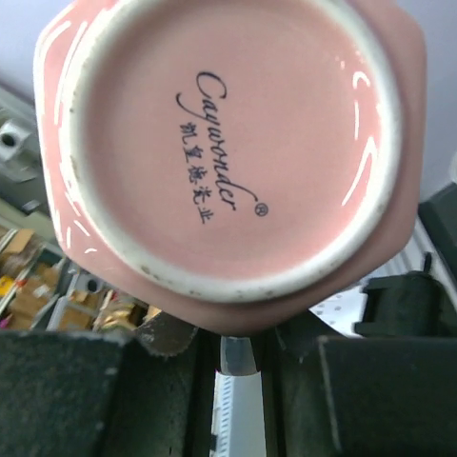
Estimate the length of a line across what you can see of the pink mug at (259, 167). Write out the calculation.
True span ≈ 7.7 cm
Edge pixels: (45, 167), (420, 167)
Apparent span = 420 − 45 = 375 px
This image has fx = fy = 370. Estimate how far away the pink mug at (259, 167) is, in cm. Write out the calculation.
Distance = focal length × true span / apparent span = 370 × 7.7 / 375 = 7.6 cm
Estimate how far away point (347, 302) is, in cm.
43.0
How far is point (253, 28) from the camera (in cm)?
7.2
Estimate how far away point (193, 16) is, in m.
0.071
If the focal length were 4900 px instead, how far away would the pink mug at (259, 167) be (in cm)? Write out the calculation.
Distance = focal length × true span / apparent span = 4900 × 7.7 / 375 = 100.6 cm
